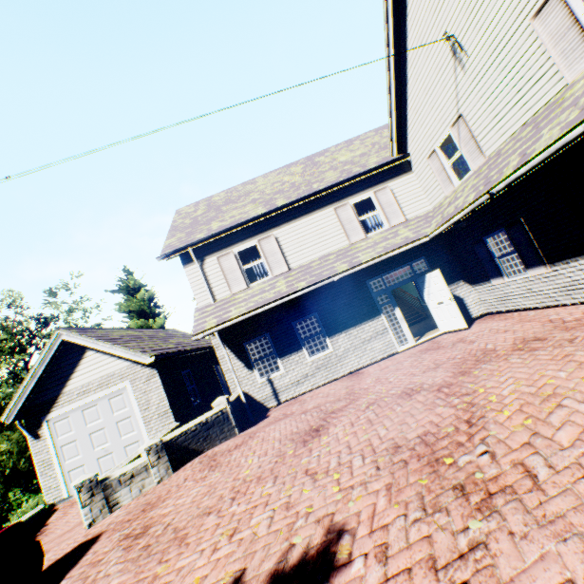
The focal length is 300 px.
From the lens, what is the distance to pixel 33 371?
433 inches

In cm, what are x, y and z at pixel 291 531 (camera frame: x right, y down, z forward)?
(-1, 259, 331)

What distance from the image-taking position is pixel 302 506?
367 cm

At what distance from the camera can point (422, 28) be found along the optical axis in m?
8.87

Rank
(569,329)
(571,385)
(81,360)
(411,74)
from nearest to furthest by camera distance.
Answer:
(571,385)
(569,329)
(411,74)
(81,360)

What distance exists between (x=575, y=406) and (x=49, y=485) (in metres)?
15.3

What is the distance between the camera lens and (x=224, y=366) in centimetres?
1150

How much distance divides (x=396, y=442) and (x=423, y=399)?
5.38 ft

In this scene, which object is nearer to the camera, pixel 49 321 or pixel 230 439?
pixel 230 439

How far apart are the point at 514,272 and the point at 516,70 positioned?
7.38 meters

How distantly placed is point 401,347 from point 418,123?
26.6 ft

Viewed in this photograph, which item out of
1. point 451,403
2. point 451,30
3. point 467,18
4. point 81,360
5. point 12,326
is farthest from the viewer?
point 12,326

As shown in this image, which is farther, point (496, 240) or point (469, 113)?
point (496, 240)

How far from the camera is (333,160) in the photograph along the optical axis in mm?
15071

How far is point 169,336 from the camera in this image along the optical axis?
17.4m

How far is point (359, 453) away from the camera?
171 inches

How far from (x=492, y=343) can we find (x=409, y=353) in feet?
10.6

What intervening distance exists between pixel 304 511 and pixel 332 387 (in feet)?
22.4

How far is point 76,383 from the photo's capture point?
454 inches

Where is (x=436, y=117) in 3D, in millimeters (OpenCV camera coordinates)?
(4680, -5665, 9805)

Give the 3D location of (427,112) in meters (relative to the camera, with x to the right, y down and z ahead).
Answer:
(4.53, -5.99, 10.09)

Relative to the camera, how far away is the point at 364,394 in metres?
7.70

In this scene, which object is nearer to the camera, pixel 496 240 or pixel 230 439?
pixel 230 439
